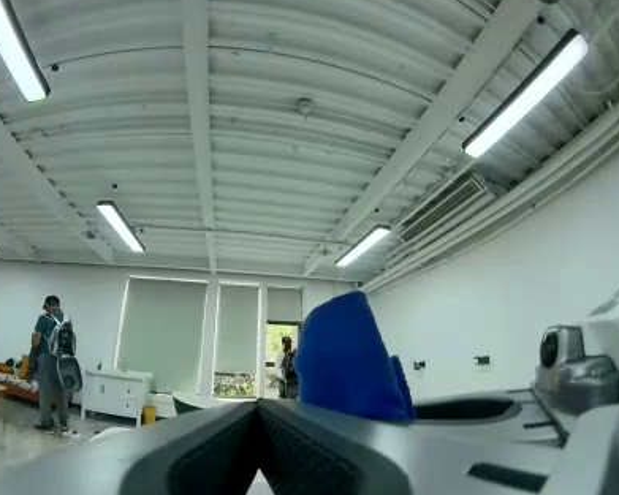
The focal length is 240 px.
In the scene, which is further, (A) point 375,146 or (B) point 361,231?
(B) point 361,231

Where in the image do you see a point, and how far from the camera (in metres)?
(260, 410), 0.089 metres

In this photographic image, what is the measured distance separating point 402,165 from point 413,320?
271.7cm

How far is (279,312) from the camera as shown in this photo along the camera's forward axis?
4.323m

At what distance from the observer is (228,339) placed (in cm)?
382.8

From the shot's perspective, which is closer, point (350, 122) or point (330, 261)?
point (350, 122)

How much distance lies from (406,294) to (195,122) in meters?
3.990

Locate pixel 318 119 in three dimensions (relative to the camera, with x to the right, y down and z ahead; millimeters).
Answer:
(104, -1032, 1882)

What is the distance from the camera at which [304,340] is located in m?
0.126

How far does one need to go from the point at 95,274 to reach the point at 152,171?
2.817 meters

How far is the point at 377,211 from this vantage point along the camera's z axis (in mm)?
3073

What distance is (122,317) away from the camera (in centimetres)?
317.5

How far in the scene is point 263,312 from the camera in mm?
4199

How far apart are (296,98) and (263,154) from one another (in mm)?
604

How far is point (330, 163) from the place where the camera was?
2.328 metres

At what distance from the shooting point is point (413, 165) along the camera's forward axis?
2.154m

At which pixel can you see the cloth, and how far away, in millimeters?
(360,359), 114 millimeters

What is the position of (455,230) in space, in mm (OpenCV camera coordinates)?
(1803, -249, 2891)

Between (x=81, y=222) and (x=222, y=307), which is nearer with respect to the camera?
(x=81, y=222)
